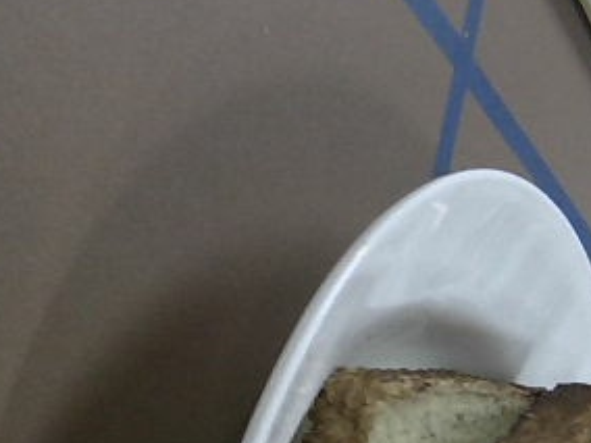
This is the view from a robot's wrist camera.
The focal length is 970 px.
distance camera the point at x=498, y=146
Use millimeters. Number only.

321

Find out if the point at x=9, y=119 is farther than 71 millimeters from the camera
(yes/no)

Yes.

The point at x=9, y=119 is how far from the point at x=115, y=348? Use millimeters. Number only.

45

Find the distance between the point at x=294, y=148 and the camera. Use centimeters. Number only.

21.9

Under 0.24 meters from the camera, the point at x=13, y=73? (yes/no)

Yes.

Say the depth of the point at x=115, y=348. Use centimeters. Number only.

17.0

